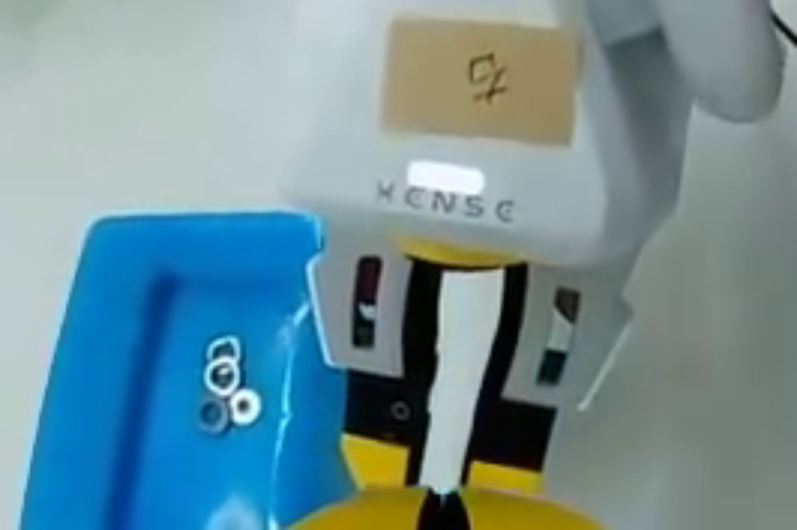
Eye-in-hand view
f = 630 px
gripper aperture needed for the tan sticker located at 462,79?
Answer: Approximately 0.015 m
What is the real-world size of the tan sticker located at 462,79 at its longest?
Answer: Approximately 0.025 m
What's the range from the camera to the blue tray located at 148,516?
Answer: Approximately 0.240 m
Depth reading at the tan sticker located at 462,79?
Answer: Approximately 0.083 m
